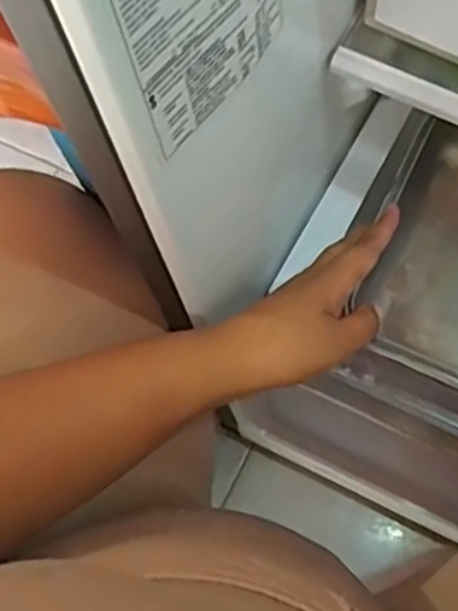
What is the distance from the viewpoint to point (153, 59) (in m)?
0.233

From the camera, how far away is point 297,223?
1.630ft

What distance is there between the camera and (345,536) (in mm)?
762

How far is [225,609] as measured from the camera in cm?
29.2

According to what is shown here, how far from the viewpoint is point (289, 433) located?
0.708 metres

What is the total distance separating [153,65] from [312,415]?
1.628 ft

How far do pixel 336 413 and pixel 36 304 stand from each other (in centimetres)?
33.9

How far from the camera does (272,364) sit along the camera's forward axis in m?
0.373

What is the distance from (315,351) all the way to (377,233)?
0.092 m

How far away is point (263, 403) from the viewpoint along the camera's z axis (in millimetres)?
701

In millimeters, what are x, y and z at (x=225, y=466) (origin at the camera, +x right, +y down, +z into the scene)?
(-1, 183, 803)

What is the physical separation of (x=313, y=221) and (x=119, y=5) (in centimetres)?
31.0

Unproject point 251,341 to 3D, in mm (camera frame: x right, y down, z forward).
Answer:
(13, 19, 371)

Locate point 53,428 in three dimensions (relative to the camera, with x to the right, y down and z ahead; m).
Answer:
(-0.079, 0.057, 0.339)

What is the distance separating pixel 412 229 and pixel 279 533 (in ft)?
0.750

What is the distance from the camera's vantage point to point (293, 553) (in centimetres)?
38.0

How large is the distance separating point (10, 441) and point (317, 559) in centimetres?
17.2

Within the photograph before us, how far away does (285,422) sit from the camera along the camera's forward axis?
70.1 cm
